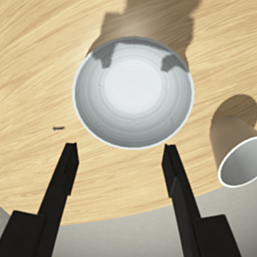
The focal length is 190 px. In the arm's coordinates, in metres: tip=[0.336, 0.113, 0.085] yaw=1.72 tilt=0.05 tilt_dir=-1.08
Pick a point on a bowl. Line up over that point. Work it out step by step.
Bowl: at (132, 92)
Spot straight below the gripper: (126, 89)
Gap right in the picture ≈ 0.009 m
Gap up in the picture ≈ -0.005 m
Picture right, in the arm's axes = (cos(yaw), sin(yaw)) = (cos(1.72), sin(1.72)) = (-0.149, 0.989)
Picture up, in the arm's axes = (-sin(yaw), cos(yaw)) = (-0.989, -0.149)
Move = gap right * picture right + gap up * picture up = 0.009 * (-0.149, 0.989) + (-0.005) * (-0.989, -0.149) = (0.004, 0.010) m
New position = tip + move = (0.336, 0.113) + (0.004, 0.010) = (0.340, 0.123) m
Distance to move = sqrt(0.004^2 + 0.010^2) = 0.011 m
Lined up already (within 0.02 m)? 0.011 < 0.02, so yes
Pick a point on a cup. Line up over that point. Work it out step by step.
Cup: at (244, 156)
Spot straight below the gripper: (126, 89)
Gap right in the picture ≈ 0.187 m
Gap up in the picture ≈ -0.089 m
Picture right, in the arm's axes = (cos(yaw), sin(yaw)) = (cos(1.72), sin(1.72)) = (-0.149, 0.989)
Picture up, in the arm's axes = (-sin(yaw), cos(yaw)) = (-0.989, -0.149)
Move = gap right * picture right + gap up * picture up = 0.187 * (-0.149, 0.989) + (-0.089) * (-0.989, -0.149) = (0.060, 0.198) m
New position = tip + move = (0.336, 0.113) + (0.060, 0.198) = (0.396, 0.311) m
Distance to move = sqrt(0.060^2 + 0.198^2) = 0.207 m
Lined up already (within 0.02 m)? 0.207 >= 0.02, so no
